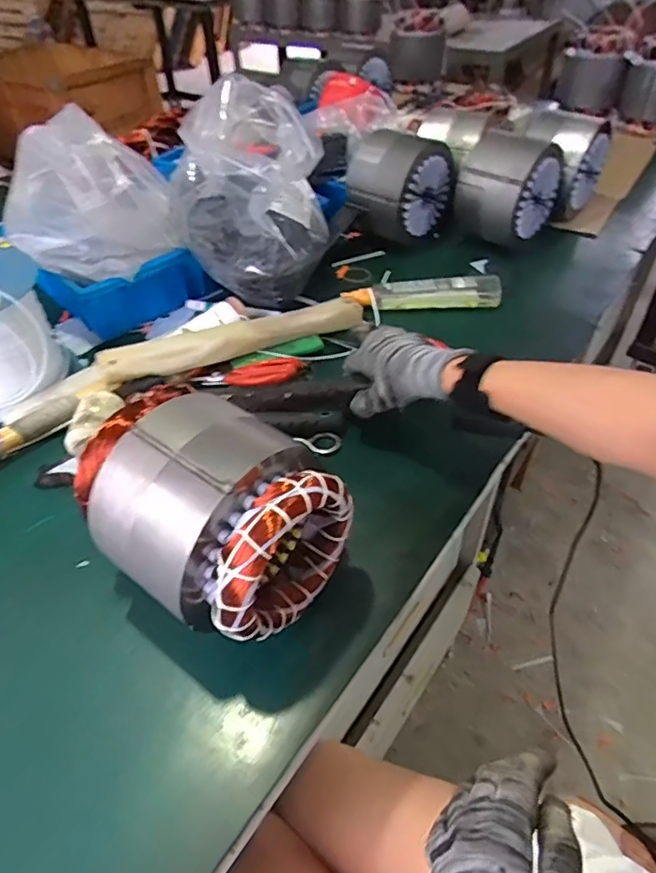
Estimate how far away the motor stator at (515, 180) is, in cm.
87.8
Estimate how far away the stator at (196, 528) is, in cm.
43.9
